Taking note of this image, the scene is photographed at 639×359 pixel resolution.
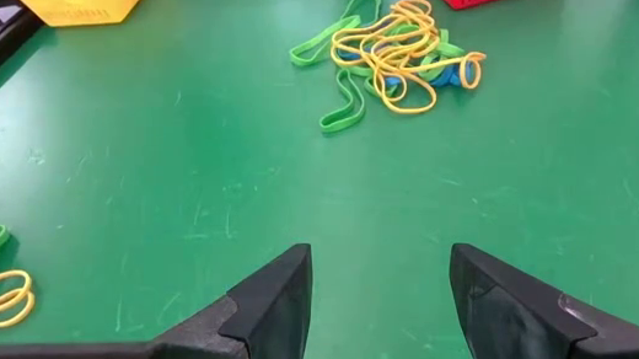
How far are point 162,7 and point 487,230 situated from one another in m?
0.430

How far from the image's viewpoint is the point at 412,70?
302 millimetres

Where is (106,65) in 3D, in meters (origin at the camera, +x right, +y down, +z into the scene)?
(-0.207, -0.111, 0.404)

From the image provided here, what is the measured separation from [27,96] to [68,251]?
8.25 inches

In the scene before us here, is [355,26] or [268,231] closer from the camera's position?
[268,231]

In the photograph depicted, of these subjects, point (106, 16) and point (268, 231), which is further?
point (106, 16)

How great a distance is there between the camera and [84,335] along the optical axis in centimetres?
22.2

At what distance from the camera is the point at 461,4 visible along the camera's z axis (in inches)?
14.66

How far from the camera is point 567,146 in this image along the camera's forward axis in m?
0.254

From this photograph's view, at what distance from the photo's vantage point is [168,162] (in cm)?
30.2

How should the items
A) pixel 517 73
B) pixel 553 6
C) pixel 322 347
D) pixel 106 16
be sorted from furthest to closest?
pixel 106 16
pixel 553 6
pixel 517 73
pixel 322 347

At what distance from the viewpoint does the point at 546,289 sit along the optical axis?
7.3 centimetres

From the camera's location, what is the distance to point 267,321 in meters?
0.067

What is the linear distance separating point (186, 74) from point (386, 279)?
0.270 metres

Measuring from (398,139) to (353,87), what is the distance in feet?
0.219

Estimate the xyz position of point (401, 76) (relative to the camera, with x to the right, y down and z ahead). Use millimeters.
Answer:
(63, -79, 306)

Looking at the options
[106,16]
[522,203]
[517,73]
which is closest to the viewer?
[522,203]

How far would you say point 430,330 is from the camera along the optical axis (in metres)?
0.193

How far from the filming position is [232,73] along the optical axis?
365 millimetres

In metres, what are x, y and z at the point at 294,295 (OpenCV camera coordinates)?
(-0.005, 0.024, 0.083)

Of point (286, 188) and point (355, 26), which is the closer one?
point (286, 188)

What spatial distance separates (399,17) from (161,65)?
0.226 m

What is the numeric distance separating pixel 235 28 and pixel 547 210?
0.336 meters
